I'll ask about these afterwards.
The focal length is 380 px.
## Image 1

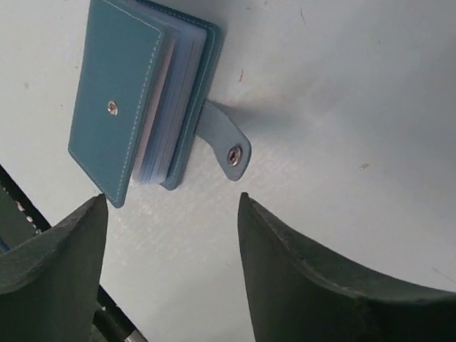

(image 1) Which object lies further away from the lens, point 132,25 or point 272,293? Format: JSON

{"answer": "point 132,25"}

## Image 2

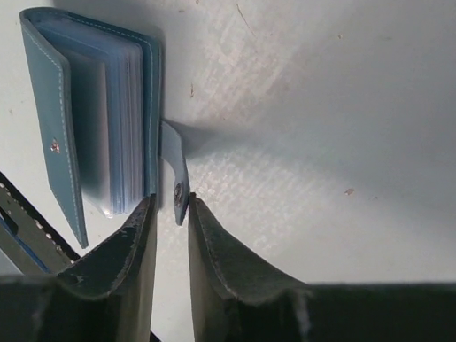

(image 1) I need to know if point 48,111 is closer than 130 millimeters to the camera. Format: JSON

{"answer": false}

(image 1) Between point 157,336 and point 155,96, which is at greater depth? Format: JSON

{"answer": "point 157,336"}

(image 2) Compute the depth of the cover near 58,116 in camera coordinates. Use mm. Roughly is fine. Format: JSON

{"answer_mm": 150}

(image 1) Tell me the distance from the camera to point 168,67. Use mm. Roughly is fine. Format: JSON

{"answer_mm": 189}

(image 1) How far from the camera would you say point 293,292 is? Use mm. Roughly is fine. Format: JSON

{"answer_mm": 85}

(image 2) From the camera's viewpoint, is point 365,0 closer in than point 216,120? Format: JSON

{"answer": true}

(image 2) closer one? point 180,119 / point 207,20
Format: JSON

{"answer": "point 207,20"}

